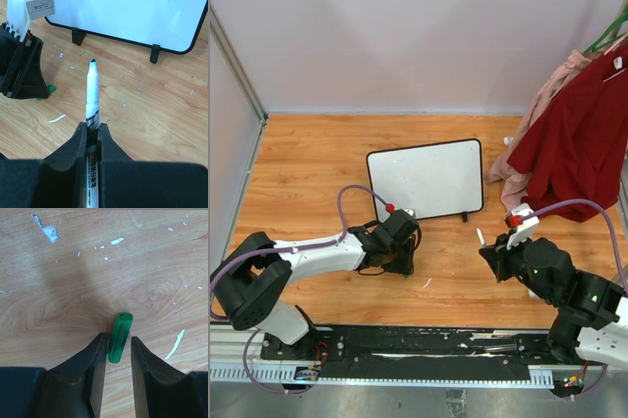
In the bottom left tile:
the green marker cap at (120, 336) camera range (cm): 14.5
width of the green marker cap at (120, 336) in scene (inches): 0.5
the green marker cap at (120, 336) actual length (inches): 1.7
